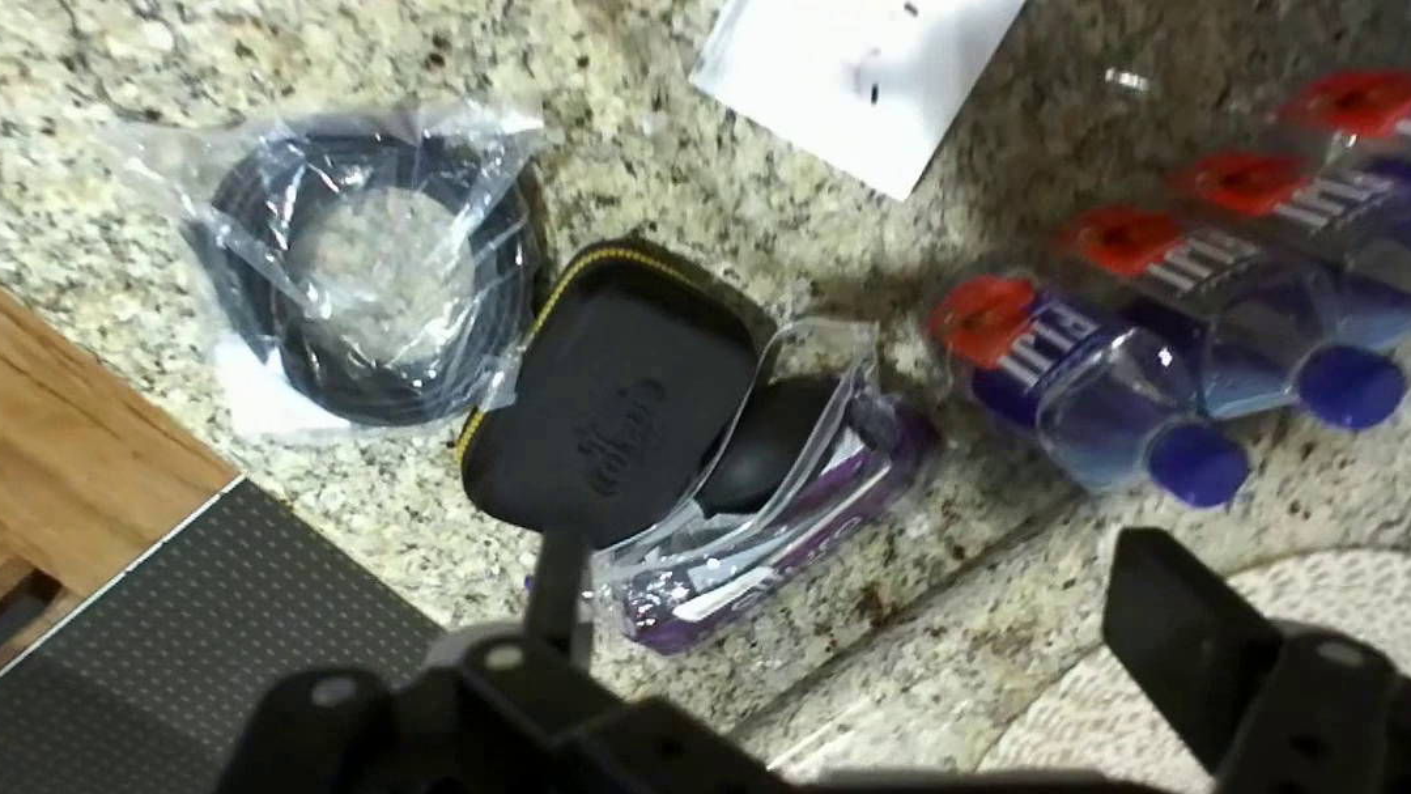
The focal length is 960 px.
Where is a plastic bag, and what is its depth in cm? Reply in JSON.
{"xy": [349, 213], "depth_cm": 38.4}
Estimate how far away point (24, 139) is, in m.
0.367
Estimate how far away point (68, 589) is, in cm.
140.9
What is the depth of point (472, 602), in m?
0.529
